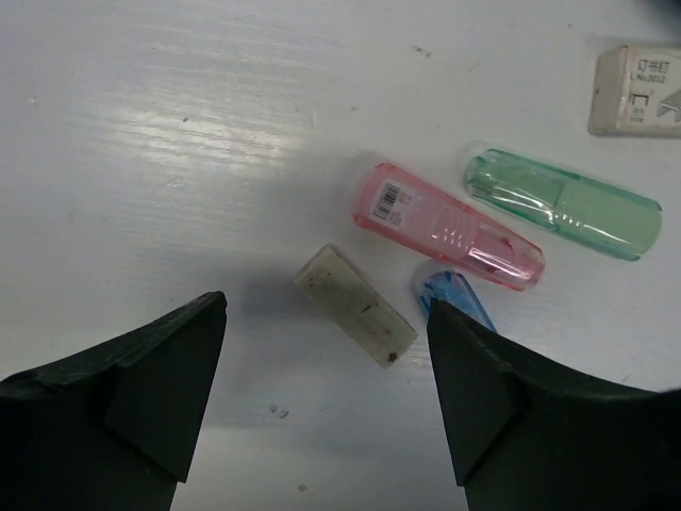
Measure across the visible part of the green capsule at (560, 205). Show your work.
Physical size ≈ 2.4 cm
Edge pixels: (551, 231), (573, 173)
Size in pixels = √((573 - 551)² + (231 - 173)²) = 62 px
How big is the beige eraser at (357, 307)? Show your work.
Physical size ≈ 5.4 cm
Edge pixels: (310, 260), (403, 353)
Size in pixels = √((403 - 310)² + (353 - 260)²) = 132 px
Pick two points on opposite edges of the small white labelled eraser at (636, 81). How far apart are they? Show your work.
Physical size ≈ 3.3 cm
Edge pixels: (634, 137), (638, 45)
Size in pixels = √((638 - 634)² + (137 - 45)²) = 92 px
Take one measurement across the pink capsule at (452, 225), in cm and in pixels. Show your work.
Physical size ≈ 2.4 cm
Edge pixels: (436, 258), (464, 203)
Size in pixels = √((464 - 436)² + (258 - 203)²) = 62 px
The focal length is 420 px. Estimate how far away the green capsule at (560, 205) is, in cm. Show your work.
Depth = focal length × physical size / size in pixels = 420 × 2.4 / 62 = 16.3 cm
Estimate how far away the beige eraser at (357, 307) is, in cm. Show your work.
Depth = focal length × physical size / size in pixels = 420 × 5.4 / 132 = 17.2 cm
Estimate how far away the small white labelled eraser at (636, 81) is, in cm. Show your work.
Depth = focal length × physical size / size in pixels = 420 × 3.3 / 92 = 15.1 cm
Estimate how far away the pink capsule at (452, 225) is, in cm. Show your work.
Depth = focal length × physical size / size in pixels = 420 × 2.4 / 62 = 16.3 cm
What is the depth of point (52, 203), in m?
0.157
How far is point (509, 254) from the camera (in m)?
0.170
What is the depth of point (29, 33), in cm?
14.6
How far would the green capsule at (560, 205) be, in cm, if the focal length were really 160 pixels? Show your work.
Depth = focal length × physical size / size in pixels = 160 × 2.4 / 62 = 6.2 cm
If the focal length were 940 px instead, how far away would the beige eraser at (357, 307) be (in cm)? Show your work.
Depth = focal length × physical size / size in pixels = 940 × 5.4 / 132 = 38.5 cm
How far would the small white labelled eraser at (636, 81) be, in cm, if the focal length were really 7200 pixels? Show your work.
Depth = focal length × physical size / size in pixels = 7200 × 3.3 / 92 = 258.3 cm
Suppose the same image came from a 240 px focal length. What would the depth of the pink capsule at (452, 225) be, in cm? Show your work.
Depth = focal length × physical size / size in pixels = 240 × 2.4 / 62 = 9.3 cm
